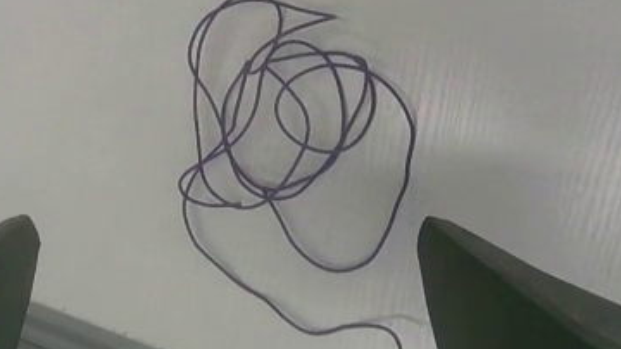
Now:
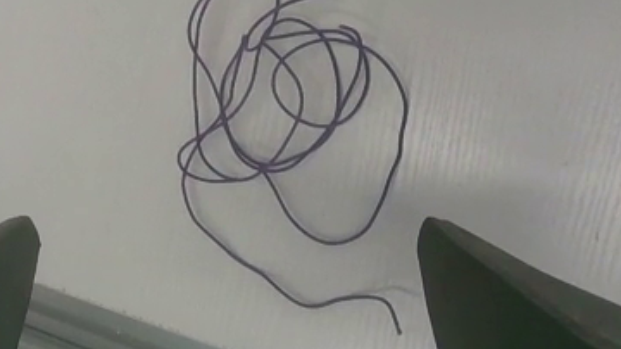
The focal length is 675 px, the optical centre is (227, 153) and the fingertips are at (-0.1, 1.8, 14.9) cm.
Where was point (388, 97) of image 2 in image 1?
[395, 123]
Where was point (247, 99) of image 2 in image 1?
[250, 124]
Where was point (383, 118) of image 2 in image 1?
[390, 144]
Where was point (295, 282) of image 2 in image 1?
[300, 309]
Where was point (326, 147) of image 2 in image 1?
[332, 174]
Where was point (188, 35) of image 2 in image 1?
[189, 58]
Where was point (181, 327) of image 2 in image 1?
out of view
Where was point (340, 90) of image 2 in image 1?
[346, 116]
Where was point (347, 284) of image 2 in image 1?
[353, 312]
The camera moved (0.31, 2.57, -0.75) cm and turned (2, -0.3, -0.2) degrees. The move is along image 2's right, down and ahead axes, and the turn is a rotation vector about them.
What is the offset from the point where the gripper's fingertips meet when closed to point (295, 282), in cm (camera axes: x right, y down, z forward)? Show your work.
Same point in image 1: (300, 309)
Lens distortion: small
With the camera's turn undone = (300, 309) rotated by (-2, 0.3, 0.2) degrees = (304, 334)
Disparity in y = 334 - 282 = 52 px
Pixels from centre = 334 - 153 = 181 px
Depth = (focal length · move down - pixels from centre · move ahead) / disparity = (675 · 2.57 - 181 · (-0.75)) / 52 = (1734.75 - (-135.75)) / 52 = 1870.5 / 52 = 36.0 cm
Right of the camera = (x - centre x) · depth / focal length = (295 - 227) · 36.0 / 675 = 3.6 cm
Down from the camera = (y - centre y) · depth / focal length = (282 - 153) · 36.0 / 675 = 6.9 cm
Offset = (right, down, depth) - fingertips = (3.6, 6.9, 36.0) - (-0.1, 1.8, 14.9) = (3.7, 5.1, 21.1) cm
If I closed now, would that point be between the fingertips? no
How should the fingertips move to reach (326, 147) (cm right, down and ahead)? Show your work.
Same point in image 1: (332, 174)
Lens distortion: small
With the camera's turn undone = (332, 174) rotated by (-2, 0.3, 0.2) degrees = (336, 198)
Disparity in y = 198 - 147 = 51 px
Pixels from centre = 198 - 153 = 45 px
Depth = (focal length · move down - pixels from centre · move ahead) / disparity = (675 · 2.57 - 45 · (-0.75)) / 51 = (1734.75 - (-33.75)) / 51 = 1768.5 / 51 = 34.7 cm
Right of the camera = (x - centre x) · depth / focal length = (326 - 227) · 34.7 / 675 = 5.1 cm
Down from the camera = (y - centre y) · depth / focal length = (147 - 153) · 34.7 / 675 = -0.3 cm
Offset = (right, down, depth) - fingertips = (5.1, -0.3, 34.7) - (-0.1, 1.8, 14.9) = (5.2, -2.1, 19.8) cm
If I closed now, would that point be between the fingertips? no
